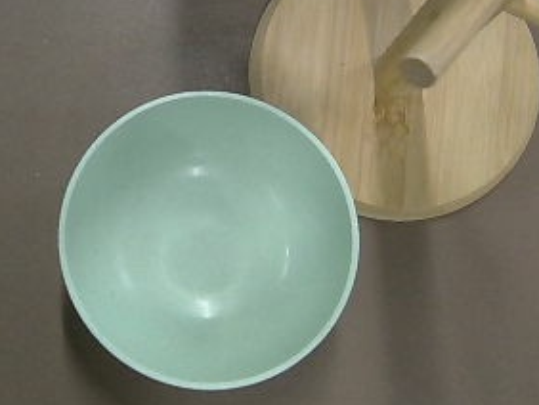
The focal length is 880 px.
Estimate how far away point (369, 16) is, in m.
0.467
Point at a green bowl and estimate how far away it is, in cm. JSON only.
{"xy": [209, 230], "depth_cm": 44.4}
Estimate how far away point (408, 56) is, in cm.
21.1
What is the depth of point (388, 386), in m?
0.438
